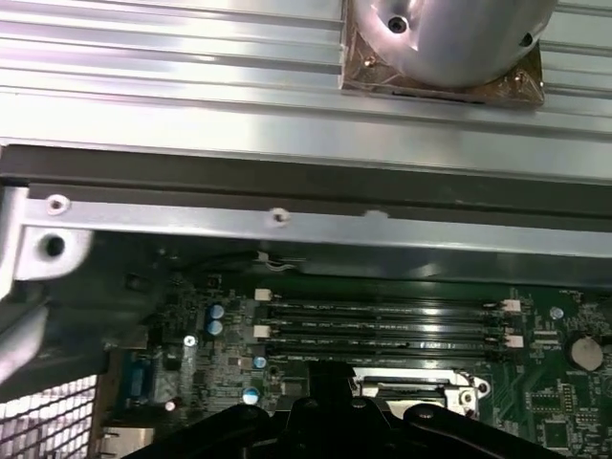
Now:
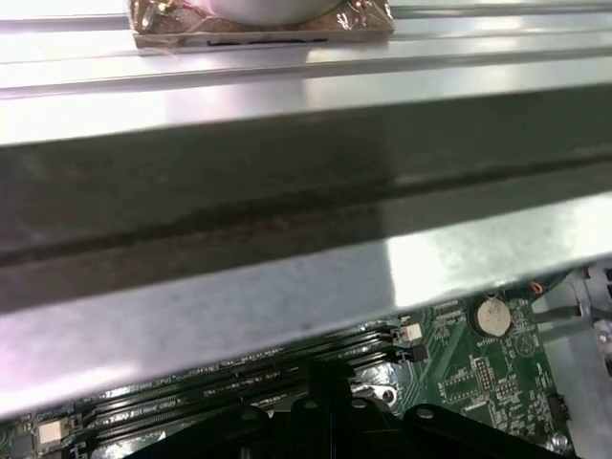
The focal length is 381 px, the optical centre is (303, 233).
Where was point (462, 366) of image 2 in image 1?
[549, 386]
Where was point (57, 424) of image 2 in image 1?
[266, 327]
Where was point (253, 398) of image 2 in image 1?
[383, 355]
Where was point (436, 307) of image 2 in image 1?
[536, 332]
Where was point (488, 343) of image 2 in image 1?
[576, 374]
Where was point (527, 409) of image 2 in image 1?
[603, 441]
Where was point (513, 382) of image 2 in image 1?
[594, 414]
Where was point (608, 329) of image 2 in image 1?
out of view
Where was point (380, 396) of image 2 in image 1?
[476, 386]
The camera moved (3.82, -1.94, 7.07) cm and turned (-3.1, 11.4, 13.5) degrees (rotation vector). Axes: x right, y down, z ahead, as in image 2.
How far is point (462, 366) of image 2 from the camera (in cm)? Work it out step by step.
In image 1: (549, 386)
Lens distortion: small
With the camera's turn undone = (549, 386) rotated by (3.1, -11.4, -13.5) degrees = (473, 303)
Parallax in y = 303 - 366 = -63 px
Pixels from centre = 303 - 233 = 70 px
Depth = (focal length * move down - pixels from centre * move ahead) / parallax = (381 * (-1.94) - 70 * 7.07) / (-63) = (-739.14 - 494.9) / (-63) = -1234.04 / (-63) = 19.6 cm
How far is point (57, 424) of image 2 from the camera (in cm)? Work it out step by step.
In image 1: (266, 327)
Lens distortion: small
With the camera's turn undone = (266, 327) rotated by (3.1, -11.4, -13.5) degrees = (210, 323)
Parallax in x = 210 - 57 = 153 px
Pixels from centre = 210 - 303 = -93 px
Depth = (focal length * move right - pixels from centre * move ahead) / parallax = (381 * 3.82 - (-93) * 7.07) / 153 = (1455.42 - (-657.51)) / 153 = 2112.93 / 153 = 13.8 cm
